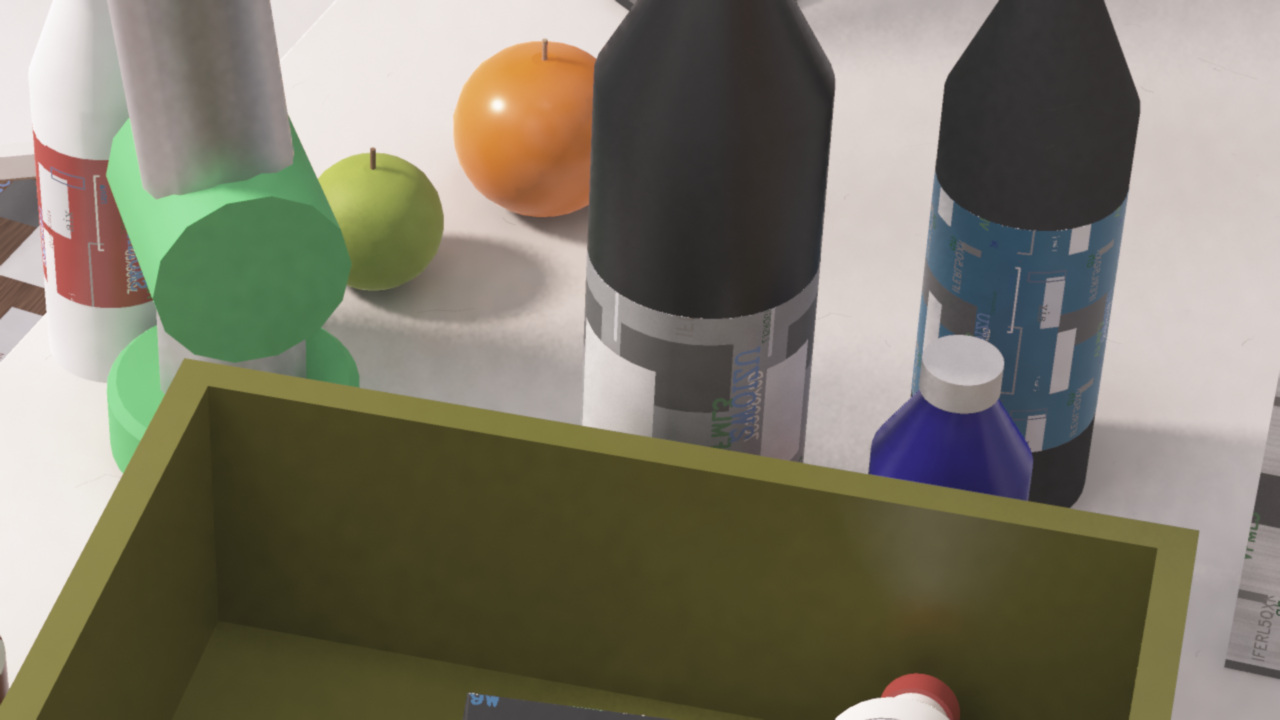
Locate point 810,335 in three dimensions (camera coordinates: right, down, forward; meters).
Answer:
(0.064, -0.009, 1.365)

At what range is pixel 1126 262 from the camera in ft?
5.331

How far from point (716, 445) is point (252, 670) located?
0.200 m

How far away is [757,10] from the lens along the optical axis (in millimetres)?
1271

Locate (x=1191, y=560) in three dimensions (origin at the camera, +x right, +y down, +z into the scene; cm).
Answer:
(19.6, 7.1, 128.1)

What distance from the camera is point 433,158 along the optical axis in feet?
5.473

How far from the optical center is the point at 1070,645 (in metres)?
1.322

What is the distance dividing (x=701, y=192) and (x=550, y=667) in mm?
210

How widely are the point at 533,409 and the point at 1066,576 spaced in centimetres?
30.4

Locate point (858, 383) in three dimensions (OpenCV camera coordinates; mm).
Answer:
(94, 10, 1548)

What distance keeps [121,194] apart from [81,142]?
37 mm

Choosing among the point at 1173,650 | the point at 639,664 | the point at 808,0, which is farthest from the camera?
the point at 808,0

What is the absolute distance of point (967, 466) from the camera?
132.3 centimetres

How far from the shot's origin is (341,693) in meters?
1.380

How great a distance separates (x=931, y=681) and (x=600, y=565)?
131 millimetres

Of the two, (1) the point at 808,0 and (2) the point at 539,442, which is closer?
(2) the point at 539,442

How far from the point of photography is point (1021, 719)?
1.349 metres

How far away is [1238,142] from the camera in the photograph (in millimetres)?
1704

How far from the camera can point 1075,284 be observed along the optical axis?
4.607 feet

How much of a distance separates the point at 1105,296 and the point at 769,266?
17.4 centimetres

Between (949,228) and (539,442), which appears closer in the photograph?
(539,442)

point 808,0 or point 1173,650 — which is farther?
point 808,0

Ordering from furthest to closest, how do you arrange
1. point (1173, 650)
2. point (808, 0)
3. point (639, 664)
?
point (808, 0) > point (639, 664) > point (1173, 650)
